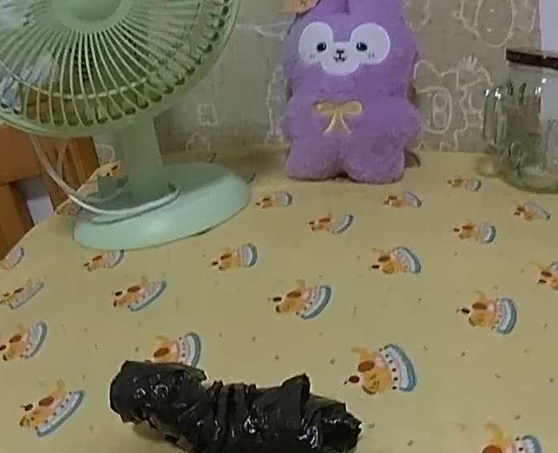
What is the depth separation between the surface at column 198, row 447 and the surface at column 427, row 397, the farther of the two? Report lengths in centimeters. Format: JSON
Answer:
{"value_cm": 3.8}
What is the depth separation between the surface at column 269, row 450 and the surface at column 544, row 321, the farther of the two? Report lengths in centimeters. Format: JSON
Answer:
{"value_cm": 9.2}
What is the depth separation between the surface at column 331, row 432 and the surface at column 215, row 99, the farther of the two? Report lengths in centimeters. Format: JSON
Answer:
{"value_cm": 43.0}
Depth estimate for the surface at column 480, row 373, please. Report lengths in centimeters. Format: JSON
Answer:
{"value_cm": 24.0}
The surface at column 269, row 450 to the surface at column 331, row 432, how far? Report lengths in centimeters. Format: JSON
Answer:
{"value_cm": 2.6}
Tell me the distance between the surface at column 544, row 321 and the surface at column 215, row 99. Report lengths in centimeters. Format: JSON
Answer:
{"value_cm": 46.6}
